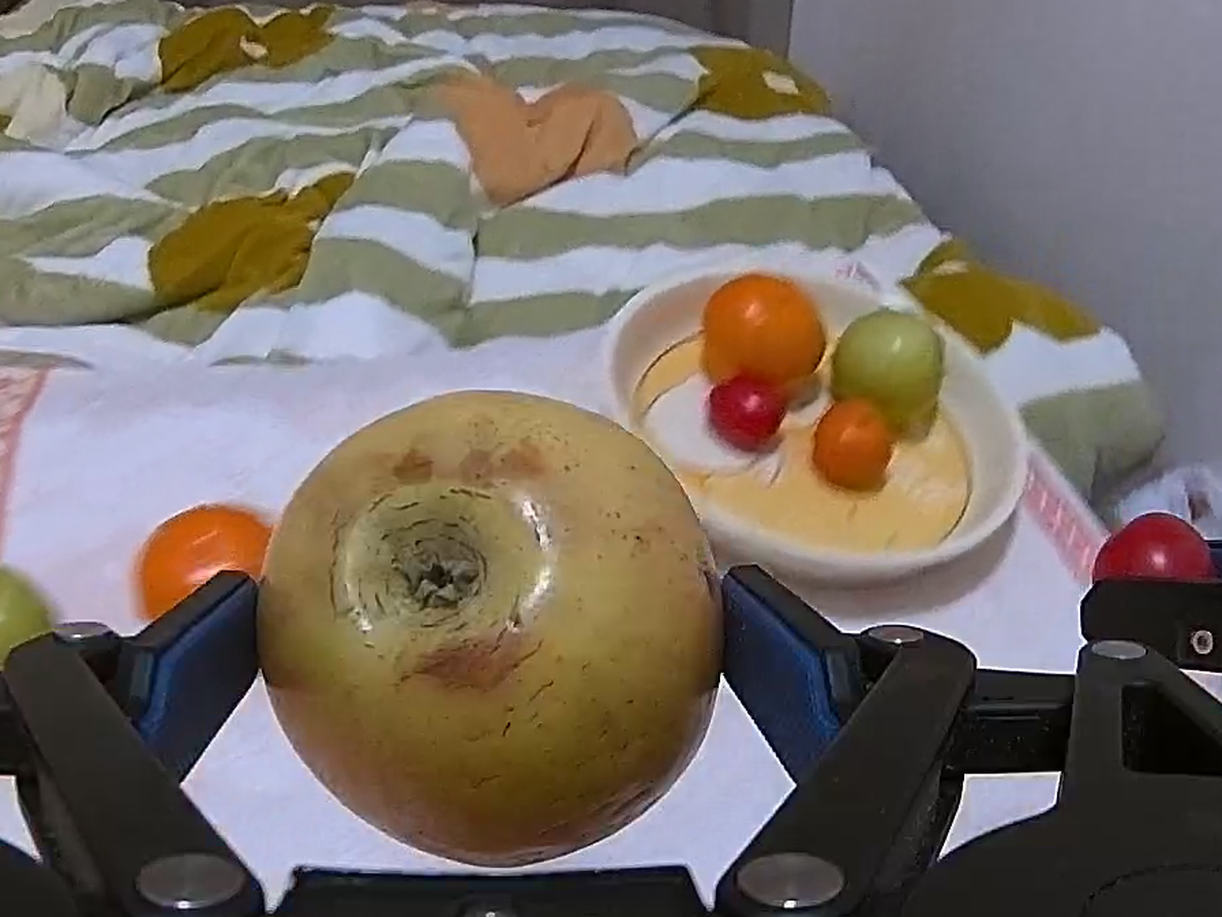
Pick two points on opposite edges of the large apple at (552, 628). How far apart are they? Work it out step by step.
Physical size ≈ 6.2 cm
Opposite edges: (258, 628), (722, 628)
Size in pixels = 722 - 258 = 464 px
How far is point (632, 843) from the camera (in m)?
0.30
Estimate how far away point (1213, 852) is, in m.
0.05
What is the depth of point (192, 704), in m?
0.12
